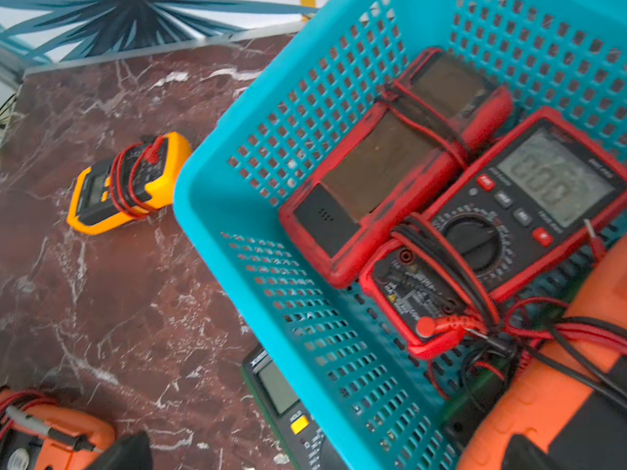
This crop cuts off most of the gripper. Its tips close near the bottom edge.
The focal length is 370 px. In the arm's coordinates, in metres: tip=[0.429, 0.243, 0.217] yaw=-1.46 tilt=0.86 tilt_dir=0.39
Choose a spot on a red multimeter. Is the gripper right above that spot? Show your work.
Red multimeter: at (388, 169)
Going straight down, the gripper lands at: (387, 419)
Error right in the image ≈ 0.007 m
Error up in the image ≈ 0.162 m
Image right, in the arm's axes = (cos(yaw), sin(yaw)) = (cos(-1.46), sin(-1.46)) = (0.111, -0.994)
Image up, in the arm's axes = (-sin(yaw), cos(yaw)) = (0.994, 0.111)
Move = error right · image right + error up · image up = 0.007 · (0.111, -0.994) + 0.162 · (0.994, 0.111) = (0.162, 0.011) m
Target = tip + move = (0.429, 0.243) + (0.162, 0.011) = (0.591, 0.254) m
Length of the move = √(0.162² + 0.011²) = 0.162 m
Lined up (within 0.02 m)? 0.162 ≥ 0.02, so no
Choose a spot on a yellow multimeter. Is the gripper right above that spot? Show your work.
Yellow multimeter: at (150, 162)
Going straight down, the gripper lands at: (387, 419)
Error right in the image ≈ -0.220 m
Error up in the image ≈ 0.206 m
Image right, in the arm's axes = (cos(yaw), sin(yaw)) = (cos(-1.46), sin(-1.46)) = (0.111, -0.994)
Image up, in the arm's axes = (-sin(yaw), cos(yaw)) = (0.994, 0.111)
Move = error right · image right + error up · image up = -0.220 · (0.111, -0.994) + 0.206 · (0.994, 0.111) = (0.180, 0.242) m
Target = tip + move = (0.429, 0.243) + (0.180, 0.242) = (0.609, 0.485) m
Length of the move = √(0.180² + 0.242²) = 0.302 m
Lined up (within 0.02 m)? 0.302 ≥ 0.02, so no
